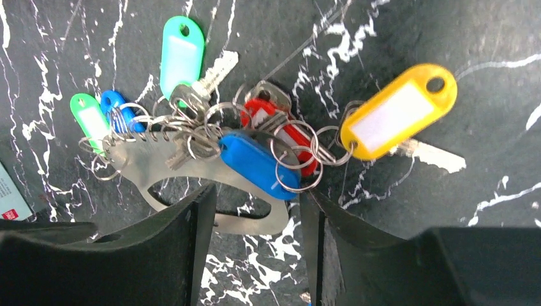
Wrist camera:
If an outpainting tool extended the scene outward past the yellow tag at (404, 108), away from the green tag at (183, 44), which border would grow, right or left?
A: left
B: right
B
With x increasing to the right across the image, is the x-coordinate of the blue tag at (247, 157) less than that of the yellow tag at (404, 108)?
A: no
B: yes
B
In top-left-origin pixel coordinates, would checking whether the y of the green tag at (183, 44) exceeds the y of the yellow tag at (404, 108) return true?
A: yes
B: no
B
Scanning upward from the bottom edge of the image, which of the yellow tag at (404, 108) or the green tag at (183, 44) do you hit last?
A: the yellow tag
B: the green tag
B
